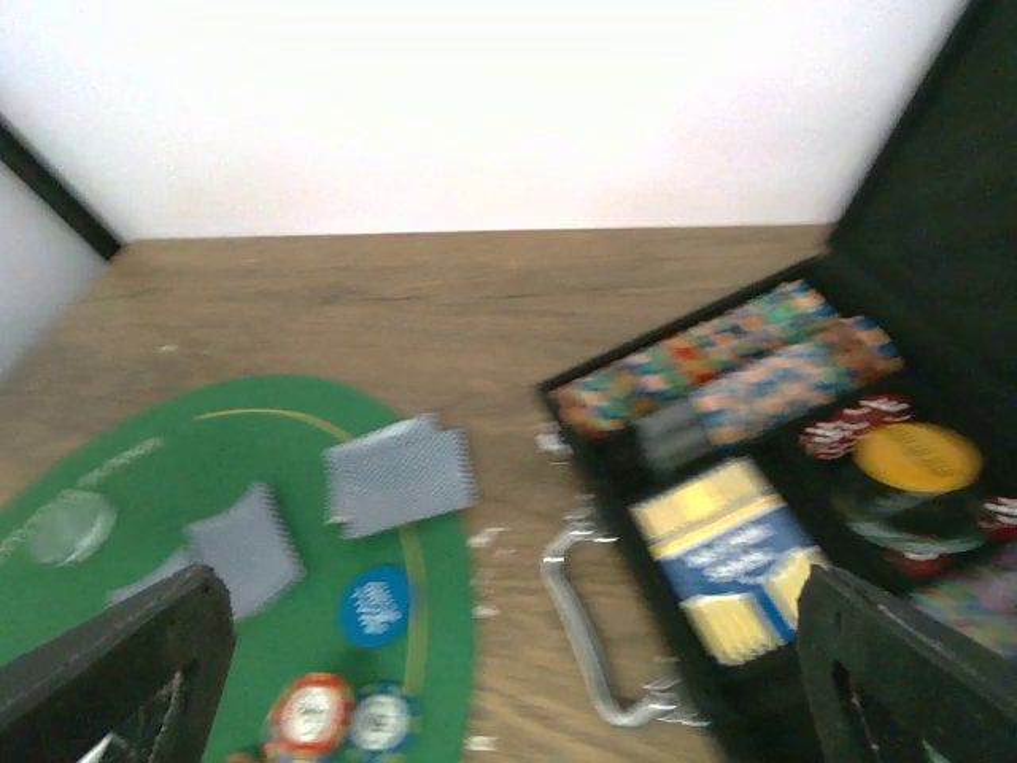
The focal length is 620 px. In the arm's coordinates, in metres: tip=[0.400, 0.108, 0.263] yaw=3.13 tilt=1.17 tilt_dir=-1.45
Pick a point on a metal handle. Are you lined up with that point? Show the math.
Metal handle: at (661, 703)
Spot straight below the gripper: below the picture
Gap right in the picture: about 0.005 m
Gap up in the picture: about 0.036 m
Picture right, in the arm's axes = (cos(yaw), sin(yaw)) = (cos(3.13), sin(3.13)) = (-1.000, 0.012)
Picture up, in the arm's axes = (-sin(yaw), cos(yaw)) = (-0.012, -1.000)
Move = gap right * picture right + gap up * picture up = 0.005 * (-1.000, 0.012) + 0.036 * (-0.012, -1.000) = (-0.005, -0.036) m
New position = tip + move = (0.400, 0.108) + (-0.005, -0.036) = (0.395, 0.072) m
Length of the move = sqrt((-0.005)^2 + (-0.036)^2) = 0.036 m
Lined up (within 0.02 m)? 0.036 >= 0.02, so no
